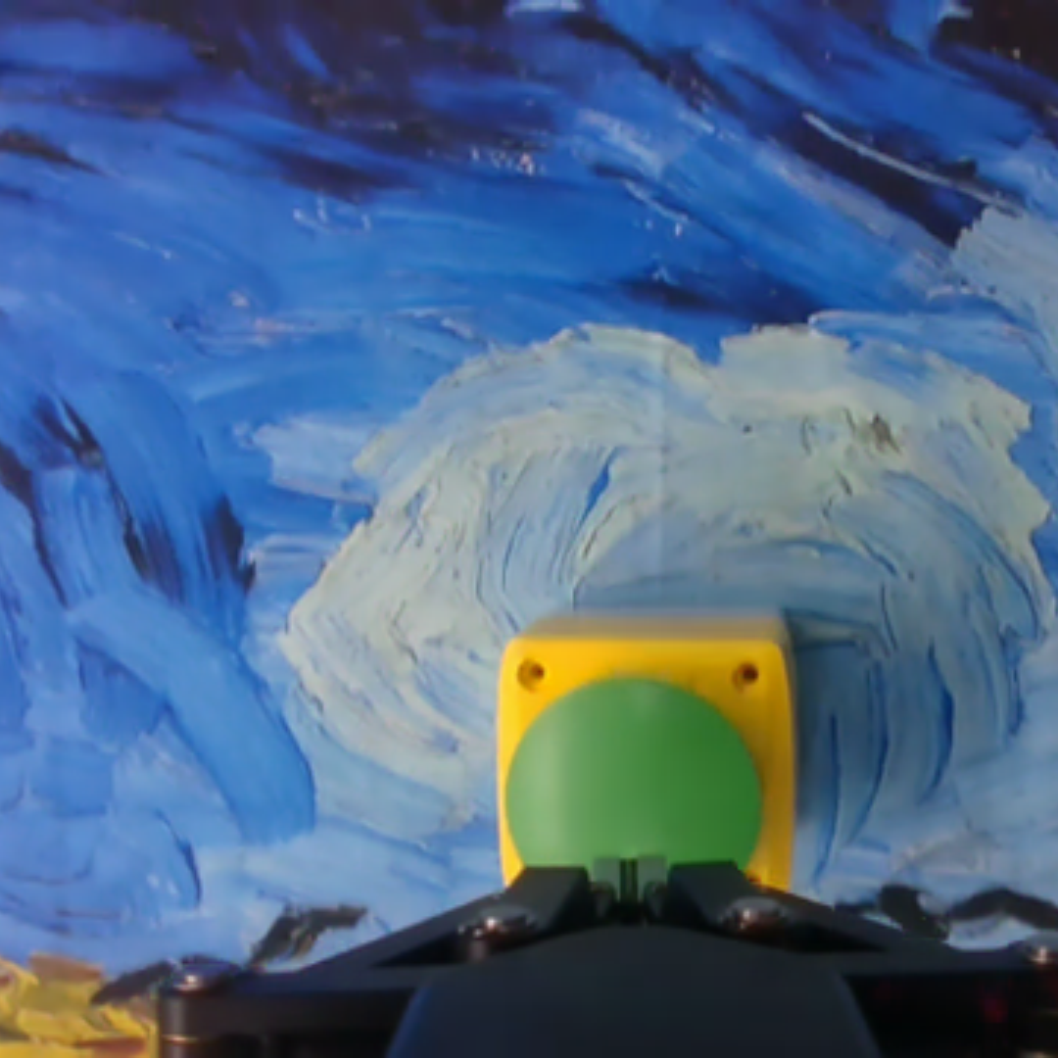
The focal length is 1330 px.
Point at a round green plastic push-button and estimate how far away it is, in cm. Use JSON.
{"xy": [633, 783], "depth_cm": 29.6}
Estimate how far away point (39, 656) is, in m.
0.405
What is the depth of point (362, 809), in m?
0.395
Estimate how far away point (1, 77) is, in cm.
39.5
